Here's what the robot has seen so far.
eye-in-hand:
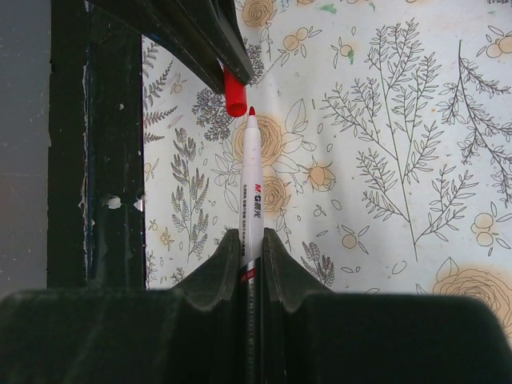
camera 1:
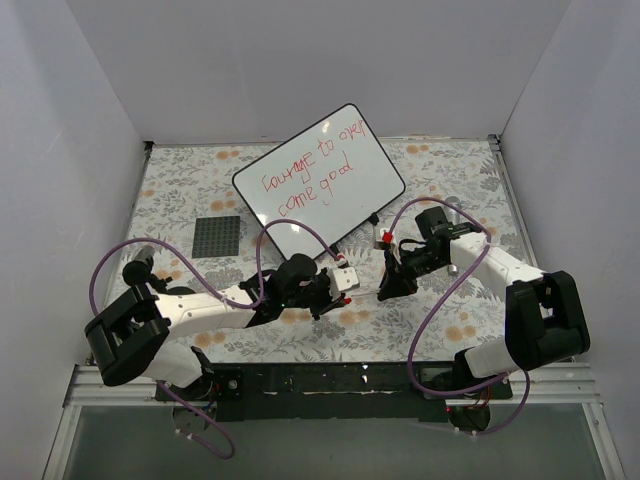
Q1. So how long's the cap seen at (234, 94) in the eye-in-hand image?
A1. 22 millimeters

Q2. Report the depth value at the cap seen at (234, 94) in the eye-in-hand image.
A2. 158 millimeters

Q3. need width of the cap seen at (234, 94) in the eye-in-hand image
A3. 11 millimeters

